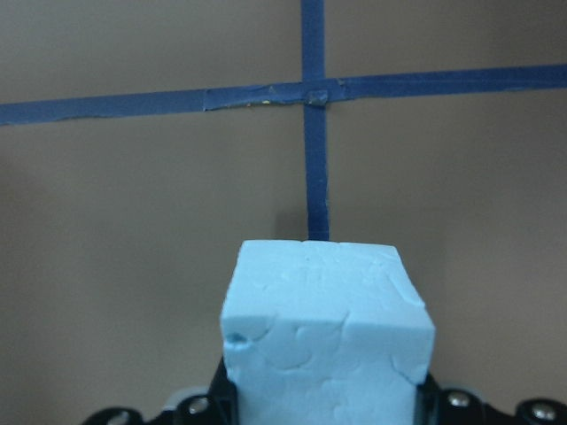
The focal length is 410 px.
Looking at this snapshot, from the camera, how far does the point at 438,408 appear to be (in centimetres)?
10.3

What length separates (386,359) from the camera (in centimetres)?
10.8

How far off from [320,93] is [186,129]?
0.063 m

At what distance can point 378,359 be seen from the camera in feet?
0.356

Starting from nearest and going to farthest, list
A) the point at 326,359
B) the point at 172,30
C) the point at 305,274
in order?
the point at 326,359 → the point at 305,274 → the point at 172,30

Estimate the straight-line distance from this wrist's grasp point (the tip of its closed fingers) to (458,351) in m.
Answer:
0.080

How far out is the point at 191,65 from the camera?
0.184 meters

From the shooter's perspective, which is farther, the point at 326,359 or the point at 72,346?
the point at 72,346

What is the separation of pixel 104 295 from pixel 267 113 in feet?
0.399

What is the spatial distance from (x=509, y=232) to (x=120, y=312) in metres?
0.191

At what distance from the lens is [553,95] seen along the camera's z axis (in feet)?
0.572

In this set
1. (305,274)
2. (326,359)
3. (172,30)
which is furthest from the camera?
(172,30)

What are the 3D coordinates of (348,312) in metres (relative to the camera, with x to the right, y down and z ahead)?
(0.017, 0.026, 0.111)

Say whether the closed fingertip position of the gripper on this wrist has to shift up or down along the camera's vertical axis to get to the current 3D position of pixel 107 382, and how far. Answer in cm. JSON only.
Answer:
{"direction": "down", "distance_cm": 3.1}

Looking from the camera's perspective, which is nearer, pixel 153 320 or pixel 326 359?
pixel 326 359

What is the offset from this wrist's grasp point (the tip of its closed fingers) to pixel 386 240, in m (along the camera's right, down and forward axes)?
(0.035, -0.046, 0.029)

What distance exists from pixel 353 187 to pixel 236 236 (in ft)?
0.196

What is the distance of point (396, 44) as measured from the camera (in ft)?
0.579

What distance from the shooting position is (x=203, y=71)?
0.604 ft

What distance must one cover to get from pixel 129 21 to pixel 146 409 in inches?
7.59

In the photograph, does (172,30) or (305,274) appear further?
(172,30)

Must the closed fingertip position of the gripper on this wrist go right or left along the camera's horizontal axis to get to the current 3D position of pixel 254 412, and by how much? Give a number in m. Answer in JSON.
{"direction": "left", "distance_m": 0.020}

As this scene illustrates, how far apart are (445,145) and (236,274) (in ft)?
0.366

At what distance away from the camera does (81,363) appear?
0.707 feet

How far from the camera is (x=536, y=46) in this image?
0.172 m

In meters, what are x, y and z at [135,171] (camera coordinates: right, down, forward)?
(-0.070, -0.020, 0.194)

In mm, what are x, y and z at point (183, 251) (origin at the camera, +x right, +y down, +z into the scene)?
(-49, 18, 200)
